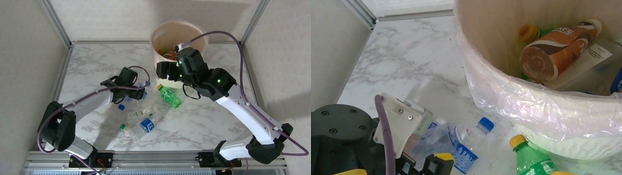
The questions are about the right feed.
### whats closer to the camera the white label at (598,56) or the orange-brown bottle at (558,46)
orange-brown bottle

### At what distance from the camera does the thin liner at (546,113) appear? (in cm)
15.3

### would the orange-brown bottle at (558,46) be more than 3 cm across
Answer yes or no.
yes

